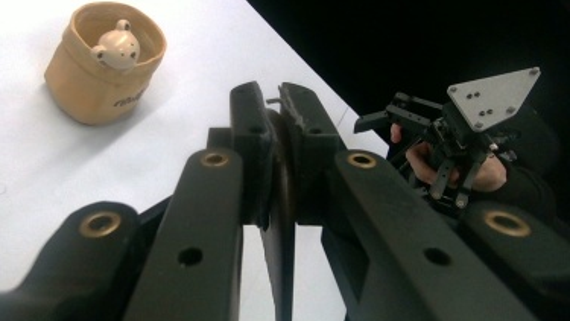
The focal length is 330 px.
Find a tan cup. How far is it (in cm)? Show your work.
Location: (96, 93)
Opposite edges: (75, 119), (131, 8)
Apparent size = √((131 - 75)² + (119 - 8)²) = 124 px
Real size ≈ 10.7 cm
Depth = focal length × real size / apparent size = 330 × 10.7 / 124 = 28.5 cm
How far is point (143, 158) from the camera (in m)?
0.306
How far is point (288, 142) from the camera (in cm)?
9.7
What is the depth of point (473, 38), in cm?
98.5
